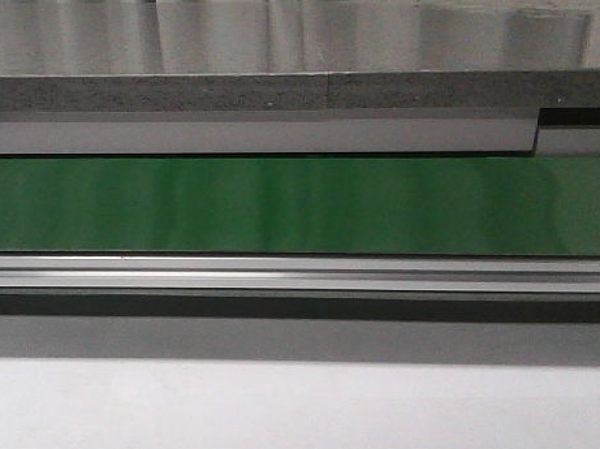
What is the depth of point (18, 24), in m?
1.291
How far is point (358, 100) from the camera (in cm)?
65.2
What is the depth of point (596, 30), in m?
1.207
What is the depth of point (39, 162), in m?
0.484
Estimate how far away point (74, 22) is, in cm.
126.4
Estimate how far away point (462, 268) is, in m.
0.357
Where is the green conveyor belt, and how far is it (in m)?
(575, 204), 0.398 m
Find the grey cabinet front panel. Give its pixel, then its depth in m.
(358, 132), 0.679 m
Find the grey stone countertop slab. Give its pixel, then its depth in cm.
(73, 55), 129.0 cm
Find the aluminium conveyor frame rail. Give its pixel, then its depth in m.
(324, 273), 0.360 m
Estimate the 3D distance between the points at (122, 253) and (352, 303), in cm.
16.1
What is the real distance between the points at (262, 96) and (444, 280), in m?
0.344
